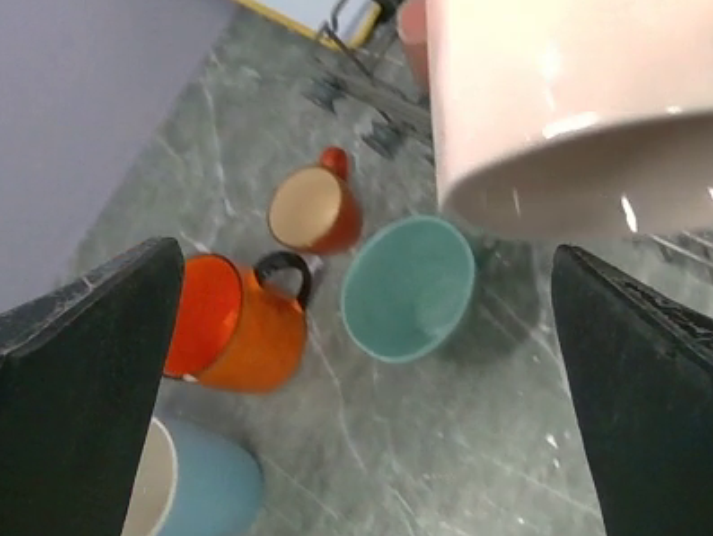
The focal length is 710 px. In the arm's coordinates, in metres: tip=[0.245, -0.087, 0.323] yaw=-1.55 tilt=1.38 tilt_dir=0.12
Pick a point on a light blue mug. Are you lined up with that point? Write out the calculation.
Light blue mug: pixel (196, 497)
Spot straight below the gripper: (649, 438)
Gap right in the picture ≈ -0.253 m
Gap up in the picture ≈ -0.029 m
Picture right, in the arm's axes = (cos(yaw), sin(yaw)) = (cos(-1.55), sin(-1.55)) = (0.021, -1.000)
Picture up, in the arm's axes = (-sin(yaw), cos(yaw)) = (1.000, 0.021)
Move = gap right · picture right + gap up · picture up = -0.253 · (0.021, -1.000) + (-0.029) · (1.000, 0.021) = (-0.034, 0.252) m
Target = tip + move = (0.245, -0.087) + (-0.034, 0.252) = (0.211, 0.165) m
Length of the move = √((-0.034)² + 0.252²) = 0.254 m
Lined up (within 0.02 m)? 0.254 ≥ 0.02, so no
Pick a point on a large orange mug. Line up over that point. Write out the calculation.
Large orange mug: pixel (239, 330)
Spot straight below the gripper: (649, 438)
Gap right in the picture ≈ -0.229 m
Gap up in the picture ≈ 0.071 m
Picture right, in the arm's axes = (cos(yaw), sin(yaw)) = (cos(-1.55), sin(-1.55)) = (0.021, -1.000)
Picture up, in the arm's axes = (-sin(yaw), cos(yaw)) = (1.000, 0.021)
Move = gap right · picture right + gap up · picture up = -0.229 · (0.021, -1.000) + 0.071 · (1.000, 0.021) = (0.066, 0.230) m
Target = tip + move = (0.245, -0.087) + (0.066, 0.230) = (0.311, 0.143) m
Length of the move = √(0.066² + 0.230²) = 0.239 m
Lined up already (within 0.02 m)? 0.239 ≥ 0.02, so no
